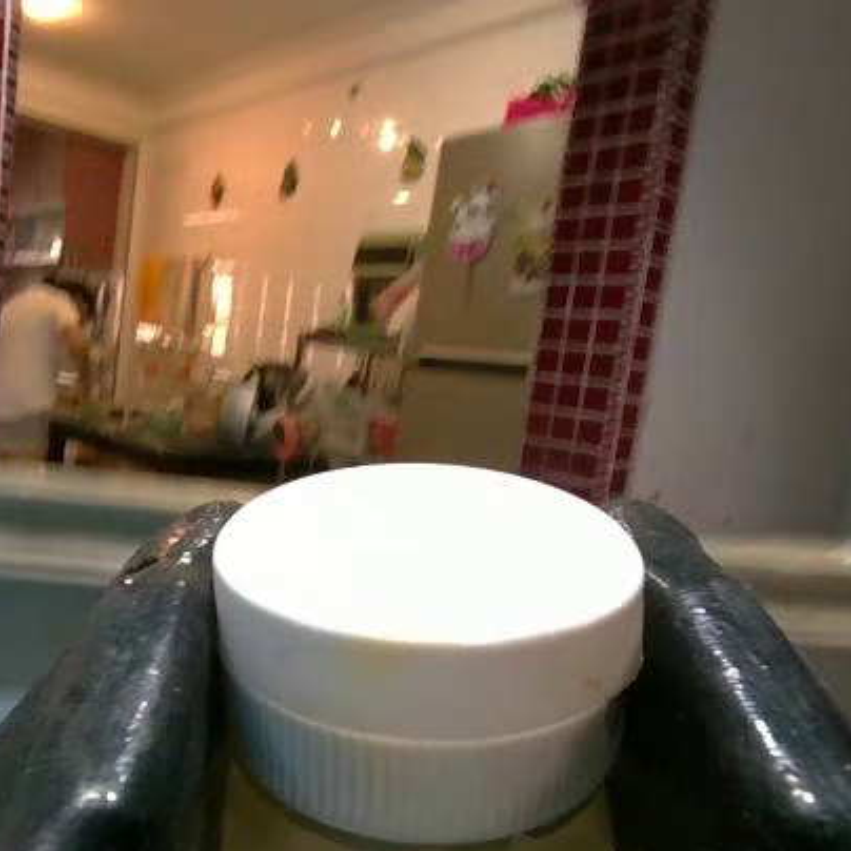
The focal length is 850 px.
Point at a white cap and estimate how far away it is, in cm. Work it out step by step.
Pixel: (432, 622)
Edge pixels: (224, 654), (639, 654)
Apparent span = 639 - 224 = 415 px
Real span: about 3.3 cm
Depth = focal length * real span / apparent span = 850 * 3.3 / 415 = 6.8 cm
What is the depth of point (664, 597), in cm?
7.1
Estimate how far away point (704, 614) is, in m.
0.068
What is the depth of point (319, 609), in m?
0.064
